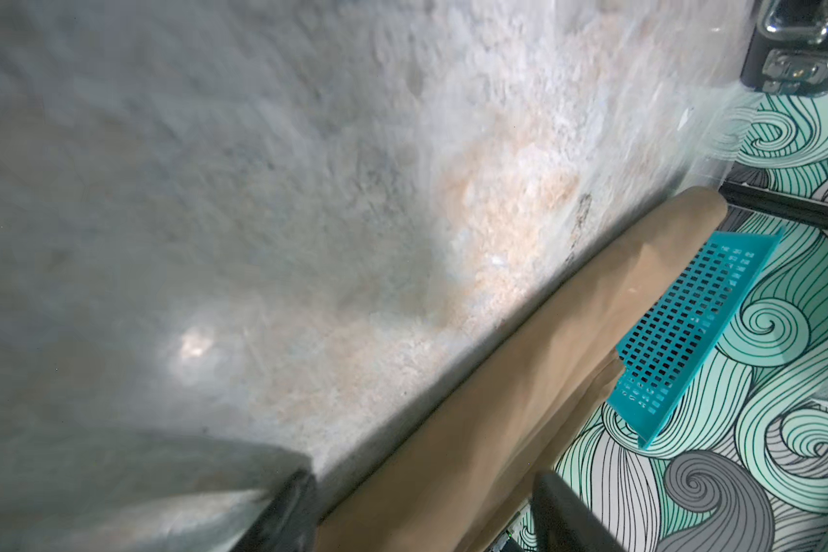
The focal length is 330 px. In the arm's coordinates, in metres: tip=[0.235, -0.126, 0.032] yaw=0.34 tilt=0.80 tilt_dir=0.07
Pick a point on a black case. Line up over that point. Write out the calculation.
Black case: pixel (811, 44)
Spot straight below the gripper: (379, 427)
Error right in the image: about 0.366 m
Error up in the image: about 0.087 m
Image right, in the arm's axes = (cos(yaw), sin(yaw)) = (cos(0.34), sin(0.34)) = (0.943, 0.333)
Image up, in the arm's axes = (-sin(yaw), cos(yaw)) = (-0.333, 0.943)
Move = error right * image right + error up * image up = 0.366 * (0.943, 0.333) + 0.087 * (-0.333, 0.943) = (0.316, 0.204) m
New position = tip + move = (0.235, -0.126) + (0.316, 0.204) = (0.551, 0.078) m
Distance to move = sqrt(0.316^2 + 0.204^2) = 0.376 m
Lined up before moving (within 0.02 m)? 0.376 >= 0.02, so no
